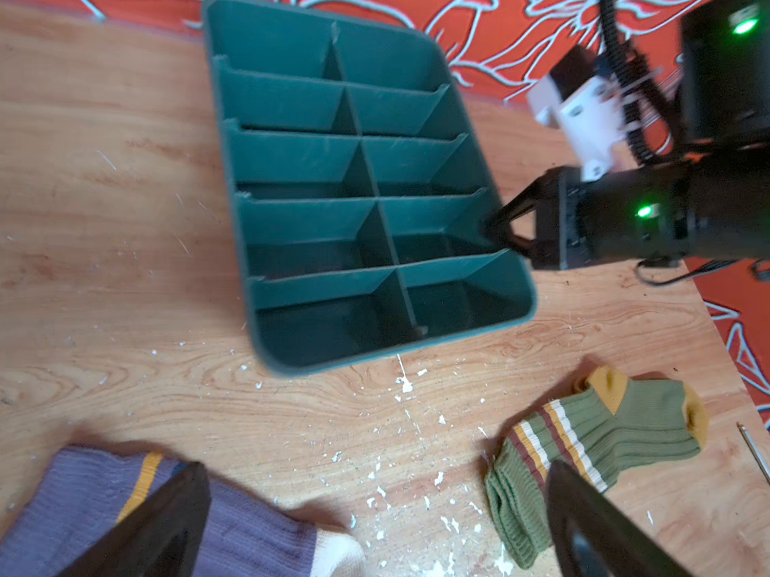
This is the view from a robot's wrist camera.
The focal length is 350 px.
The lateral move that lines the hand up with the sock @ <628, 422> is 28.4cm to the right.
Depth-wise, along the approach, the sock @ <628, 422> lies in front of the fingers by 21.1cm.
